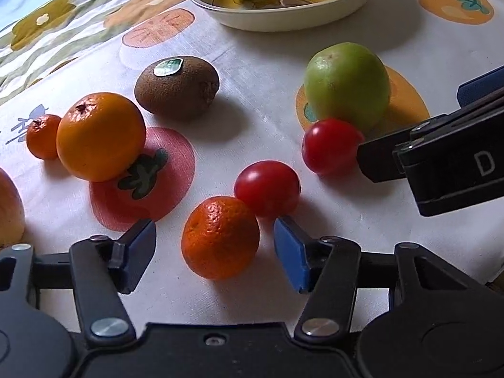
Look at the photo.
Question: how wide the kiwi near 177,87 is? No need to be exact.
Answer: 6 centimeters.

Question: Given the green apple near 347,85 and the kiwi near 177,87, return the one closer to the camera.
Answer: The green apple.

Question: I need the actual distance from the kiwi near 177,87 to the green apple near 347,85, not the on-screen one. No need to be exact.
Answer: 11 centimeters.

